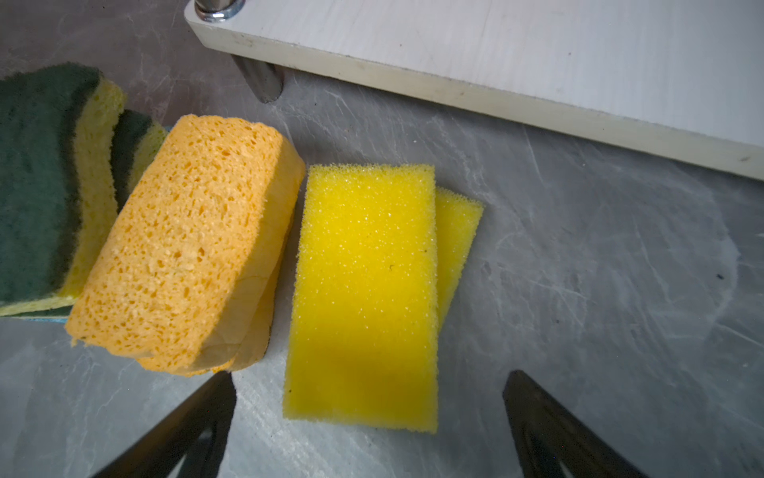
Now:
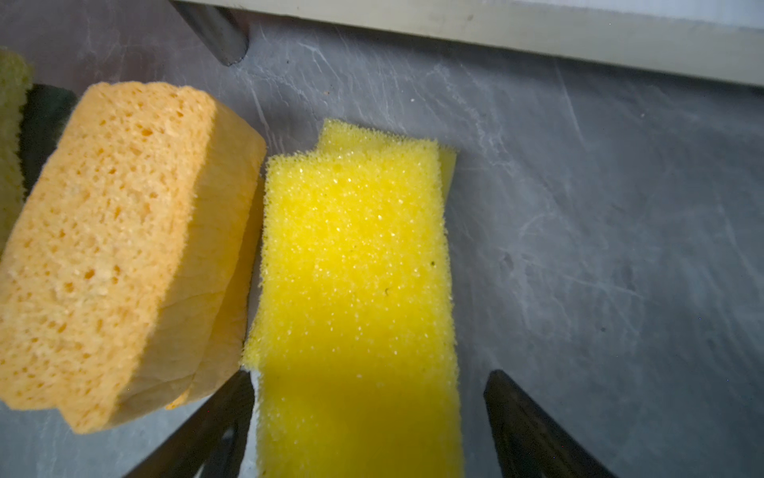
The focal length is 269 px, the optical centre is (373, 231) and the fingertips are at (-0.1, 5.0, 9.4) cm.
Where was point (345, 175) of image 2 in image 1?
[366, 183]
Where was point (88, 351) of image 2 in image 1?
[176, 311]
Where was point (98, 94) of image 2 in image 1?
[188, 123]
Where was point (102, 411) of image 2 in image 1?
[189, 354]
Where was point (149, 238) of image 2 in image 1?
[228, 229]
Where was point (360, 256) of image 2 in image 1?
[373, 241]
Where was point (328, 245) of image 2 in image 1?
[350, 231]
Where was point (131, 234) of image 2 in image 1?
[213, 225]
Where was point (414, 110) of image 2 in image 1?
[416, 149]
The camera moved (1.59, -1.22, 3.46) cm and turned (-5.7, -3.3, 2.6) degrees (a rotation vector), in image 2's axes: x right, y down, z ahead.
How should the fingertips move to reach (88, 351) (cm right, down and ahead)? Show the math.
Same point in image 1: (176, 311)
Lens distortion: small
Without the rotation = (176, 311) rotated by (5.7, 3.3, -2.6) degrees = (206, 288)
Shift in x = 206 - 88 = 118 px
Pixels from centre = 206 - 373 = -167 px
Depth = (focal length * move right - pixels from centre * move ahead) / shift = (269 * 1.59 - (-167) * 3.46) / 118 = (427.71 - (-577.82)) / 118 = 1005.53 / 118 = 8.5 cm
Right of the camera ~ -9.0 cm
Down from the camera ~ 3.6 cm
From the fingertips = (right, down, depth) - fingertips = (-9.0, 3.6, 8.5) - (-0.1, 5.0, 9.4) = (-8.9, -1.4, -0.9) cm
Between the fingers? no
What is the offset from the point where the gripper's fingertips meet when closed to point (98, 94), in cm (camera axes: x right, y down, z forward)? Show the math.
Same point in image 1: (188, 123)
Lens distortion: small
Without the rotation = (188, 123) rotated by (5.7, 3.3, -2.6) degrees = (197, 104)
Shift in x = 197 - 98 = 99 px
Pixels from centre = 197 - 373 = -176 px
Depth = (focal length * move right - pixels from centre * move ahead) / shift = (269 * 1.59 - (-176) * 3.46) / 99 = (427.71 - (-608.96)) / 99 = 1036.67 / 99 = 10.5 cm
Right of the camera ~ -10.8 cm
Down from the camera ~ -5.0 cm
From the fingertips = (right, down, depth) - fingertips = (-10.8, -5.0, 10.5) - (-0.1, 5.0, 9.4) = (-10.7, -10.0, 1.1) cm
Between the fingers? no
